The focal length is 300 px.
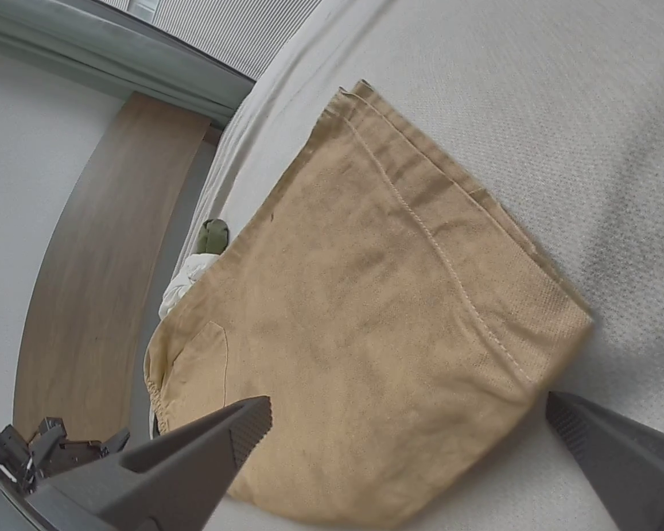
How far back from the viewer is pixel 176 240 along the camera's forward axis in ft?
3.633

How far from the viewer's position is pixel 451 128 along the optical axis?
12.6 cm

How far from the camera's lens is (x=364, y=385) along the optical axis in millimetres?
122

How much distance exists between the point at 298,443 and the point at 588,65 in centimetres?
21.7

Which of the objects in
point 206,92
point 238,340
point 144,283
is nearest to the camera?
point 238,340

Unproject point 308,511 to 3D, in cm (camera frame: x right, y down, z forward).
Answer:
(-1.7, 11.2, 11.7)

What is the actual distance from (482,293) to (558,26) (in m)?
0.127

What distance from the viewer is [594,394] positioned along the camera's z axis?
2.15 inches

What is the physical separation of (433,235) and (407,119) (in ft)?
0.288

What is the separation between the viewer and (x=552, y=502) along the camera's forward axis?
55mm

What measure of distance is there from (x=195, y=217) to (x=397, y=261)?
970mm

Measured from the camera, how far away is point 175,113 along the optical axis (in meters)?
1.208

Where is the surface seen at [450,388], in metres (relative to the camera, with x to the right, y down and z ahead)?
(0.036, 0.040, 0.086)

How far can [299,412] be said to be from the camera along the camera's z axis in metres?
0.159

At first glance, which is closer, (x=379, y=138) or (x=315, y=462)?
(x=315, y=462)

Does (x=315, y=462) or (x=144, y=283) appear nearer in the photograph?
(x=315, y=462)

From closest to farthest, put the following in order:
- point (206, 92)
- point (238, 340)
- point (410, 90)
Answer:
point (410, 90)
point (238, 340)
point (206, 92)

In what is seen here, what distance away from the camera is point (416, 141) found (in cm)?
14.2

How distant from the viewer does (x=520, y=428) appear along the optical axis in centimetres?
7.1

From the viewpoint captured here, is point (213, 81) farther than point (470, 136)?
Yes

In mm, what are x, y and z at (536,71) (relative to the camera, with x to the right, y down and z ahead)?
(82, -83, 90)

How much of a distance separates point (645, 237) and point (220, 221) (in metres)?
0.530
